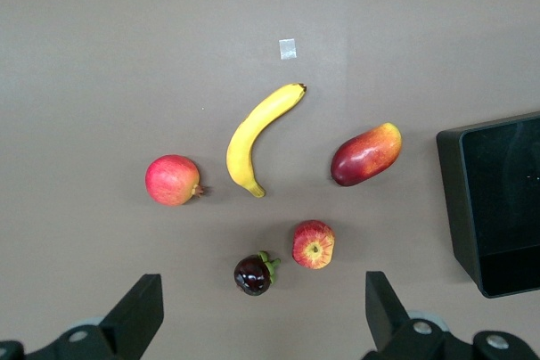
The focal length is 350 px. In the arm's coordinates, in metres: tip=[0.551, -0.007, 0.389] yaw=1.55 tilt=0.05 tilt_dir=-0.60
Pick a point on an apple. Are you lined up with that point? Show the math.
Apple: at (314, 237)
Going straight down, the gripper lands at: (287, 157)
Gap right in the image ≈ 0.038 m
Gap up in the image ≈ -0.110 m
Image right, in the arm's axes = (cos(yaw), sin(yaw)) = (cos(1.55), sin(1.55)) = (0.021, 1.000)
Image up, in the arm's axes = (-sin(yaw), cos(yaw)) = (-1.000, 0.021)
Move = gap right × image right + gap up × image up = 0.038 × (0.021, 1.000) + (-0.110) × (-1.000, 0.021) = (0.111, 0.036) m
New position = tip + move = (0.551, -0.007) + (0.111, 0.036) = (0.662, 0.029) m
Distance to move = √(0.111² + 0.036²) = 0.117 m
Lined up (within 0.02 m)? 0.117 ≥ 0.02, so no
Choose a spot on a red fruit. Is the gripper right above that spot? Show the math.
Red fruit: at (365, 155)
Going straight down, the gripper lands at: (287, 157)
Gap right in the image ≈ 0.113 m
Gap up in the image ≈ 0.009 m
Image right, in the arm's axes = (cos(yaw), sin(yaw)) = (cos(1.55), sin(1.55)) = (0.021, 1.000)
Image up, in the arm's axes = (-sin(yaw), cos(yaw)) = (-1.000, 0.021)
Move = gap right × image right + gap up × image up = 0.113 × (0.021, 1.000) + 0.009 × (-1.000, 0.021) = (-0.007, 0.113) m
New position = tip + move = (0.551, -0.007) + (-0.007, 0.113) = (0.544, 0.106) m
Distance to move = √((-0.007)² + 0.113²) = 0.113 m
Lined up (within 0.02 m)? 0.113 ≥ 0.02, so no
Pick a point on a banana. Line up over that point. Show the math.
Banana: at (286, 96)
Going straight down, the gripper lands at: (287, 157)
Gap right in the image ≈ 0.001 m
Gap up in the image ≈ 0.096 m
Image right, in the arm's axes = (cos(yaw), sin(yaw)) = (cos(1.55), sin(1.55)) = (0.021, 1.000)
Image up, in the arm's axes = (-sin(yaw), cos(yaw)) = (-1.000, 0.021)
Move = gap right × image right + gap up × image up = 0.001 × (0.021, 1.000) + 0.096 × (-1.000, 0.021) = (-0.096, 0.003) m
New position = tip + move = (0.551, -0.007) + (-0.096, 0.003) = (0.455, -0.004) m
Distance to move = √((-0.096)² + 0.003²) = 0.096 m
Lined up already (within 0.02 m)? 0.096 ≥ 0.02, so no
